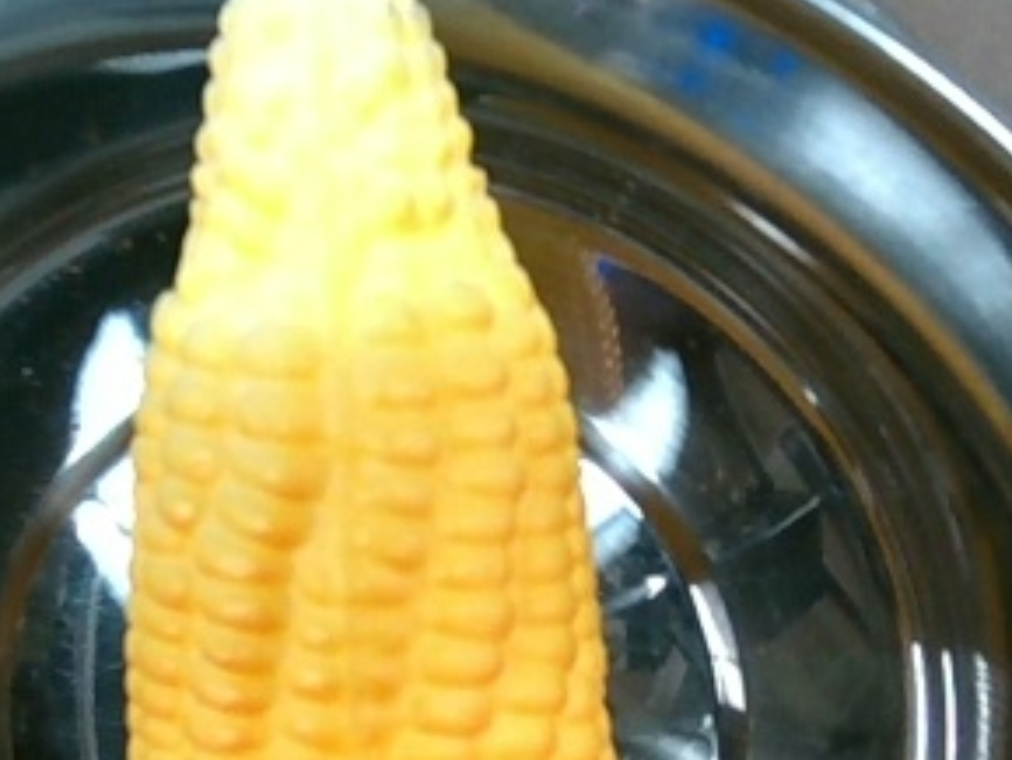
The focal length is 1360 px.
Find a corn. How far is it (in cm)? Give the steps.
Position in the image: (365, 705)
Edges: (129, 627), (602, 610)
Size in the image = sqrt((602 - 129)^2 + (627 - 610)^2) = 473 px
Actual size: about 4.3 cm
Distance = focal length * actual size / size in the image = 1360 * 4.3 / 473 = 12.4 cm
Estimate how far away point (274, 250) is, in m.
0.113
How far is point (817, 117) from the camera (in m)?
0.141
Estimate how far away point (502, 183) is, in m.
0.173
